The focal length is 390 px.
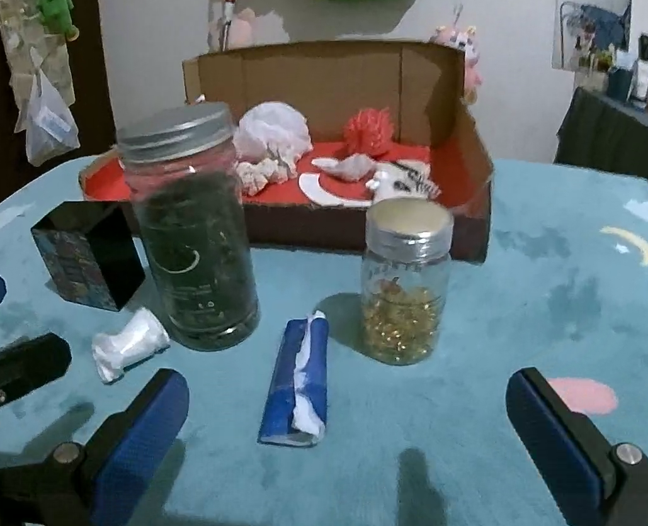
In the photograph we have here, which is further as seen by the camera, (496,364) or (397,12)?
(397,12)

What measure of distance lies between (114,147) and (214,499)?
0.355 metres

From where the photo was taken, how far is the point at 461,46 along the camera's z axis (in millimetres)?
972

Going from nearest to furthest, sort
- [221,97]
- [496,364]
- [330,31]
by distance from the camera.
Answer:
1. [496,364]
2. [221,97]
3. [330,31]

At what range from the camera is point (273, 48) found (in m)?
0.444

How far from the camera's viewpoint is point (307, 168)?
0.422m

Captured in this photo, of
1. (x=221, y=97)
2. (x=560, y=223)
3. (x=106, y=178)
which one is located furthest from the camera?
(x=221, y=97)

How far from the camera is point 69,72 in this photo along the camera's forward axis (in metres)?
1.120

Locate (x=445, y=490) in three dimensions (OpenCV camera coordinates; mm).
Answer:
(49, 95, 135)

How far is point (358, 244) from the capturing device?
0.282 m

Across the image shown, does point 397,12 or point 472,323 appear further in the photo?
point 397,12

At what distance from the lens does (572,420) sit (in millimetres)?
71

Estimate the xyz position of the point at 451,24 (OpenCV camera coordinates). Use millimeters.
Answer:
(395, -760, 1007)

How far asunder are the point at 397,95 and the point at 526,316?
33.7 centimetres

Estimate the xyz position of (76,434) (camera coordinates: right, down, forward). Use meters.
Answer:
(-0.133, 0.091, 0.160)

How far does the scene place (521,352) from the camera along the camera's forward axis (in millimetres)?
194

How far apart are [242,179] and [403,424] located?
0.885ft

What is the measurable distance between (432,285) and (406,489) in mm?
93

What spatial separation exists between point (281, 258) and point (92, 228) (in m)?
0.138

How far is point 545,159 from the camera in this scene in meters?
1.174

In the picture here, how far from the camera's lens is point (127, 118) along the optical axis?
4.785 ft

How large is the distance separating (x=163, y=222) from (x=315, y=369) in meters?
0.100

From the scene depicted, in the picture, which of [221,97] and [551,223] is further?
[221,97]
